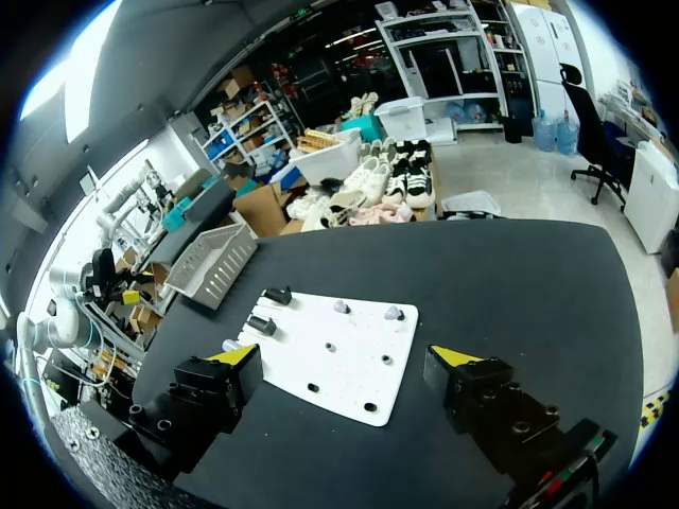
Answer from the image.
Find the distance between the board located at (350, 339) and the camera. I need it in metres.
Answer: 0.285 metres or so.
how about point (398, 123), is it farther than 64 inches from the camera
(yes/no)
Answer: No.
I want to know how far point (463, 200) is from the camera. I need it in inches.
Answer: The camera is 56.3 inches from point (463, 200).
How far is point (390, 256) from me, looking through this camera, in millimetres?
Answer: It's roughly 366 millimetres from the lens.
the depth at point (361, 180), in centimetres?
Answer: Somewhere near 94.8 centimetres.
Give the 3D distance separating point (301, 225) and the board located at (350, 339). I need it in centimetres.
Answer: About 86.2 centimetres.
